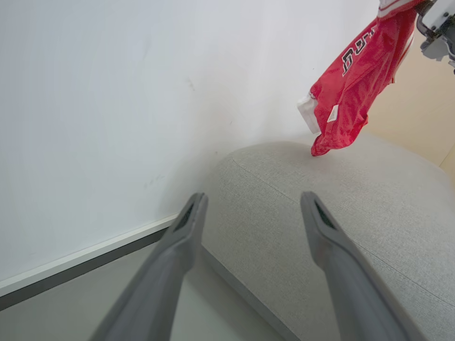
What distance is the red garment at [355, 90] from the camera at?
A. 29cm
B. 98cm
C. 44cm
D. 65cm
C

What distance is pixel [234, 219] from the camera at?
A. 74cm
B. 47cm
C. 19cm
D. 30cm
B

What distance is pixel [440, 203] from the camera at?
A. 47cm
B. 12cm
C. 24cm
A

What distance is pixel [80, 110] from the camera at?
A. 15cm
B. 39cm
C. 24cm
D. 10cm
B

What distance is pixel [386, 67] from the camera at?
A. 40cm
B. 68cm
A

What distance is pixel [1, 11] from the camera at?
A. 7cm
B. 14cm
C. 28cm
C

